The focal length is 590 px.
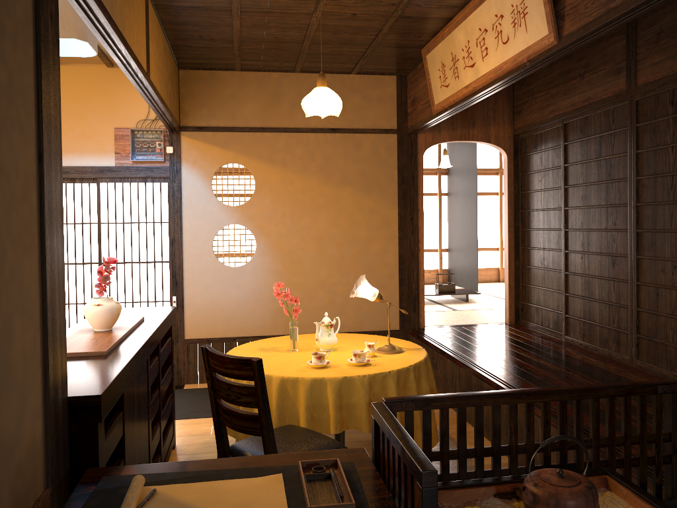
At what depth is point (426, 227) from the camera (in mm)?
14772

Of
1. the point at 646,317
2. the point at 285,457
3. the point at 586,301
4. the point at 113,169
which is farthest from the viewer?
the point at 113,169

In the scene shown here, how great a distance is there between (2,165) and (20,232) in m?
0.20

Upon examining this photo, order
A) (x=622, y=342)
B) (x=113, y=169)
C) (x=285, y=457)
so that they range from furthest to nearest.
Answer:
1. (x=113, y=169)
2. (x=622, y=342)
3. (x=285, y=457)

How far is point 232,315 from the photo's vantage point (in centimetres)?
574

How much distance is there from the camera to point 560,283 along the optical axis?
5.44 meters

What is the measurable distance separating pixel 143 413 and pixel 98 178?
10.9ft

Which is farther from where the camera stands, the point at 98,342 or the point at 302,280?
the point at 302,280

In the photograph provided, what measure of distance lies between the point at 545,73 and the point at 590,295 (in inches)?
83.6

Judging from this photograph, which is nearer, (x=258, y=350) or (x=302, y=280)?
(x=258, y=350)

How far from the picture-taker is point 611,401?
2.08 metres

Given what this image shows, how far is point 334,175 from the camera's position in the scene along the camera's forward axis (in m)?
5.88

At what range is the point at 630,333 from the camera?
437cm

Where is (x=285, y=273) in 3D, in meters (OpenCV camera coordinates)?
(-0.52, 0.36, 5.82)

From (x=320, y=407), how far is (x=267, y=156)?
315 centimetres

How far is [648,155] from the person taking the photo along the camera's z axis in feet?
13.7

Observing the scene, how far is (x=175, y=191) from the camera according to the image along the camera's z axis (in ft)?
18.5

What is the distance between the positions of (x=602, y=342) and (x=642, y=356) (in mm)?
474

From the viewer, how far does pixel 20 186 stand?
158cm

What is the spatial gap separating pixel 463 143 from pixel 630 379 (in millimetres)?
6239

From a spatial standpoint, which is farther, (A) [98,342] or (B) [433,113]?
(B) [433,113]

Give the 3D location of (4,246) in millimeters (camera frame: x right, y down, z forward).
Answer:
(-838, 23, 1469)

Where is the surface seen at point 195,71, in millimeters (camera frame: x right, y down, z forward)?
(-1378, -1590, 5640)
